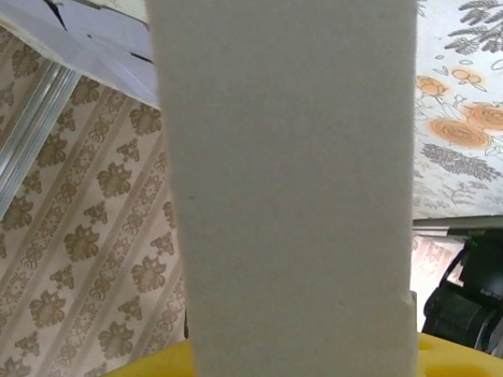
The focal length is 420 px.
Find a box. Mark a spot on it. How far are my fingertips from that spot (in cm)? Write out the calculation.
Where the fingertips would meet: pixel (313, 342), depth ~ 9.3 cm
Box: pixel (284, 161), depth ~ 5.2 cm
Forward = object depth - fingertip depth = 5.2 - 9.3 = -4.1 cm
Right of the fingertips ~ -0.4 cm
Down from the fingertips ~ -3.8 cm
Total distance = sqrt(forward**2 + right**2 + down**2) = sqrt((-4.1)**2 + (-0.4)**2 + (-3.8)**2) = 5.6 cm
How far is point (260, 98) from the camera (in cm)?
5.0
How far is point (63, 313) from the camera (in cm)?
78.5
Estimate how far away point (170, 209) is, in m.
0.819
